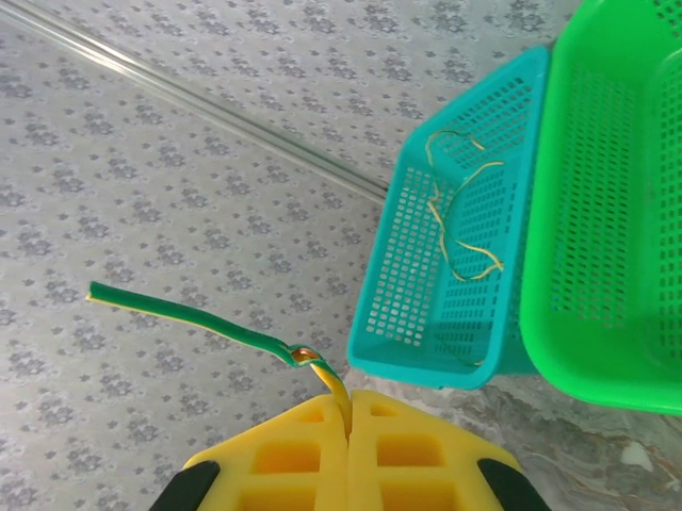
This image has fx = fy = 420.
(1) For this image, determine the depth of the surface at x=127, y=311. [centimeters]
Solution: Somewhere near 69.8 centimeters.
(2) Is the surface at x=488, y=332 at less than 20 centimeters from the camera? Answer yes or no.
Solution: No
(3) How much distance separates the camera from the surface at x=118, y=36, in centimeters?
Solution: The depth is 70.5 centimeters.
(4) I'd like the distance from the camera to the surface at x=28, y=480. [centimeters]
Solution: 60.7 centimeters or so.
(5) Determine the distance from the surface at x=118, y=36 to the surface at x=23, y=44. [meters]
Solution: Approximately 0.155 meters.
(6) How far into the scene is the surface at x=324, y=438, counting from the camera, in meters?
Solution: The depth is 0.071 meters.
